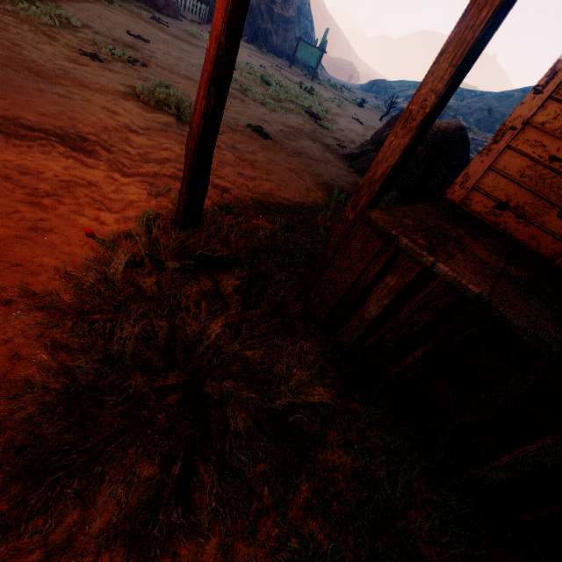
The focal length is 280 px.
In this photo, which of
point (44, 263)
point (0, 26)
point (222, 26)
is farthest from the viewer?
point (0, 26)

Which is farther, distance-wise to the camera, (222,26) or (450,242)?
(450,242)

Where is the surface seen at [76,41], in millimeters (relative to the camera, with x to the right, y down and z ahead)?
(-3971, -4654, 5465)

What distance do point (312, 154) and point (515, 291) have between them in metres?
5.49

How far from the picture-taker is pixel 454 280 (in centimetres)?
150

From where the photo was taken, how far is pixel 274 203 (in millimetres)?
3680

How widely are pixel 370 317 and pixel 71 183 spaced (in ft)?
8.84

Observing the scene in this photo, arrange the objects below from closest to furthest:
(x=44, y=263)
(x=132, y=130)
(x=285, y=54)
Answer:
(x=44, y=263) → (x=132, y=130) → (x=285, y=54)

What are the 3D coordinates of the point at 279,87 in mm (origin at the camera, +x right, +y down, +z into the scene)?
(-59, -8624, 12516)

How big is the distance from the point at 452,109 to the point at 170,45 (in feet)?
123

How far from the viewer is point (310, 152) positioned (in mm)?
6414

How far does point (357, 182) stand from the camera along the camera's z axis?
6156 millimetres

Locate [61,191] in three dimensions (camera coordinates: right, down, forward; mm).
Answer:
(-1774, -722, 2275)

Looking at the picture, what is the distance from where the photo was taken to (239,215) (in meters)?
3.00

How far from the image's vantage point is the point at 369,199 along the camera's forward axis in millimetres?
1828

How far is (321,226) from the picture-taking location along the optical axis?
373 centimetres

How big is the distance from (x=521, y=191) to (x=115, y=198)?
149 inches

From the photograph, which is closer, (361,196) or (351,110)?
(361,196)

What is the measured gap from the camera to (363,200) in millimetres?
1853

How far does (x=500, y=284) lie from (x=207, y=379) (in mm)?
1768

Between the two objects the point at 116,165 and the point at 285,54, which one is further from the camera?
the point at 285,54

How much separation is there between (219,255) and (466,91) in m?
66.0

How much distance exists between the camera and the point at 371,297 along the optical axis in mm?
1933
